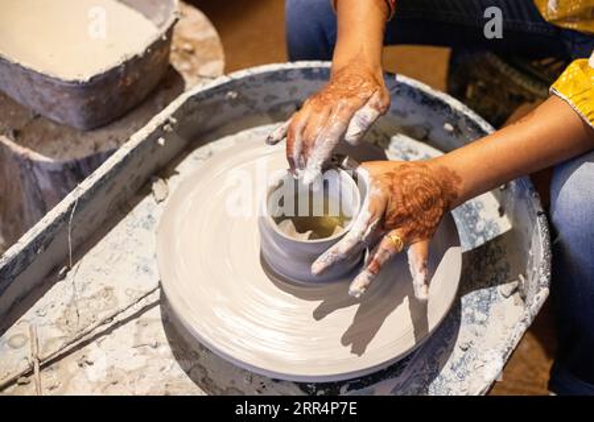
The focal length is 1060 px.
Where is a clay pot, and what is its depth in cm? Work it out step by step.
Location: (301, 249)
Edge pixels: (277, 274), (346, 172)
Size in pixels = √((346 − 277)² + (274 − 172)²) = 123 px
Actual size ≈ 11.8 cm
Distance from the camera = focal length × actual size ÷ size in pixels = 1060 × 11.8 ÷ 123 = 101.7 cm
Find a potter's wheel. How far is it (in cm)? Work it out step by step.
Location: (281, 306)
Edge pixels: (160, 230), (419, 343)
Size in pixels = √((419 − 160)² + (343 − 230)²) = 283 px
Actual size ≈ 27.1 cm
Distance from the camera = focal length × actual size ÷ size in pixels = 1060 × 27.1 ÷ 283 = 101.5 cm
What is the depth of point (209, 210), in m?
1.080
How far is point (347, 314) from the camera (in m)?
1.006
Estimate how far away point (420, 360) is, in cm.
103.3
